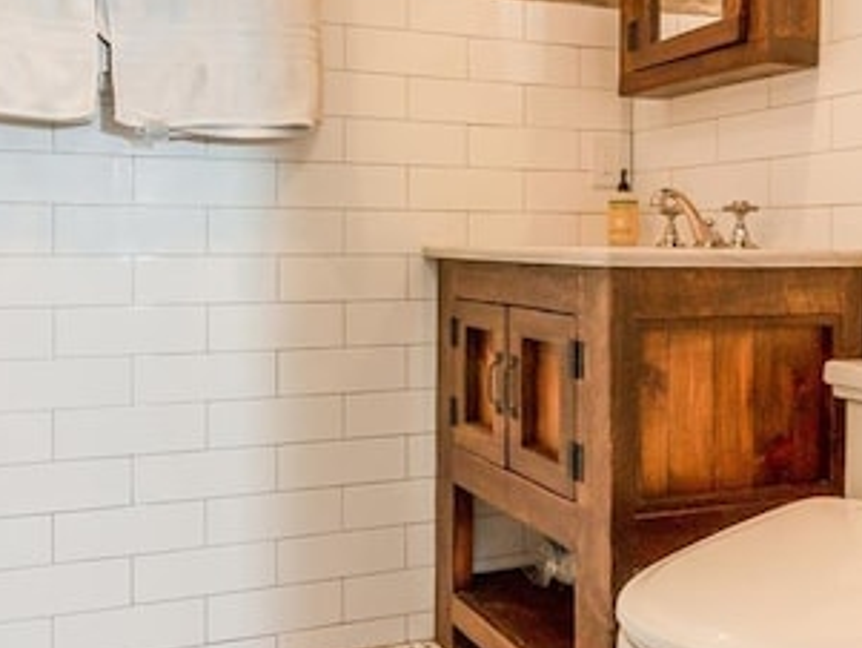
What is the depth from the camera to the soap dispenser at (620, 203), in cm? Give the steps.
Edge pixels: (623, 168), (622, 246)
True size across the line of sight ≈ 18.1 cm
Size in the image = √((623 − 622)² + (246 − 168)²) = 78 px
Focal length ≈ 900 px
Distance from the camera = focal length × true size / size in the image = 900 × 18.1 / 78 = 208.8 cm
